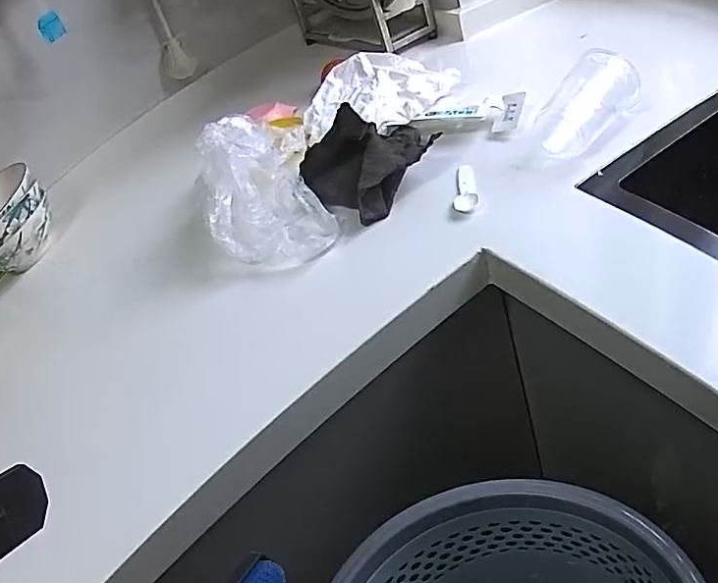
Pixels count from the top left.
Question: the depth at the black rag at 357,159? No need to be exact.
Answer: 52 centimeters.

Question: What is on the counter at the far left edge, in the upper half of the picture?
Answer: It is a stack of patterned bowls.

Question: distance the spot at 303,66 and the black rag at 357,159
No need to be exact.
Answer: 38 centimeters.

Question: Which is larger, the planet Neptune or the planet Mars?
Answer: Neptune

Question: need distance the spot at 415,295 to the spot at 113,13
No need to be exact.
Answer: 63 centimeters.

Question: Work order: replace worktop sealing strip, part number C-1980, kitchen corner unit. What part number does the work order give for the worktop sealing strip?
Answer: The part number is C-1980.

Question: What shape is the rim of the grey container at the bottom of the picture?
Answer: Round, curved

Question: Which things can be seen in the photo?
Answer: There is a white countertop with a clear plastic bag, a dark cloth, a small white spoon, a clear cup and patterned bowls on it, and a grey basket below.

